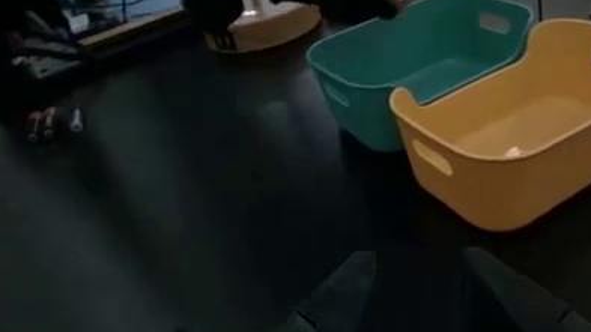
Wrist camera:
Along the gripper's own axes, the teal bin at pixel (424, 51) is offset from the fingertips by four centimetres to the right, two centimetres up and thirty-five centimetres forward.
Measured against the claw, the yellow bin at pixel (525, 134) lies right.
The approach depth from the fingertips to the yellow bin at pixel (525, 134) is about twenty-three centimetres.
